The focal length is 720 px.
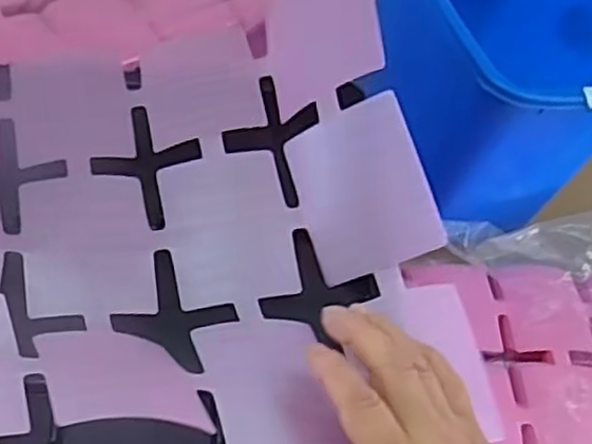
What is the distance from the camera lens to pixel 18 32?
631 millimetres

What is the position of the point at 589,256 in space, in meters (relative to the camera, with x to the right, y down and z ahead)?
(0.251, 0.035, 0.672)

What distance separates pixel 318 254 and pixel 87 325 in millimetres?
140

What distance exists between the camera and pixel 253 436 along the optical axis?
324mm

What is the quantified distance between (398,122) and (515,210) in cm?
35.5

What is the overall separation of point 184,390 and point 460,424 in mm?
128

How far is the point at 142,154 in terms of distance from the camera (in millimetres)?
436

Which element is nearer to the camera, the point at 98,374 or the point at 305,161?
the point at 98,374

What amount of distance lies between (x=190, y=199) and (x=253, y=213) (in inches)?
1.49

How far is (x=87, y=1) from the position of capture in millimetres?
664

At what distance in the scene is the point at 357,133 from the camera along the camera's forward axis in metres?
0.416

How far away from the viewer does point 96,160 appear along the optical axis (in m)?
0.424

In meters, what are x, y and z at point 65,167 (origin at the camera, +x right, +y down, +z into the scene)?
(-0.137, -0.032, 0.418)

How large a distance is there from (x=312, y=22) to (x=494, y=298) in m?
0.345

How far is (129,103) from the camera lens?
45.6 centimetres

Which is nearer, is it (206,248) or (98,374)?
(98,374)

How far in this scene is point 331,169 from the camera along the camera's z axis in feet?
1.398

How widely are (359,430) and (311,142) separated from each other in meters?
0.179

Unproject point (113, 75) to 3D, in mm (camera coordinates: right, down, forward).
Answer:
(-119, -93, 467)

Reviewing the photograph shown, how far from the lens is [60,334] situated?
34.4cm
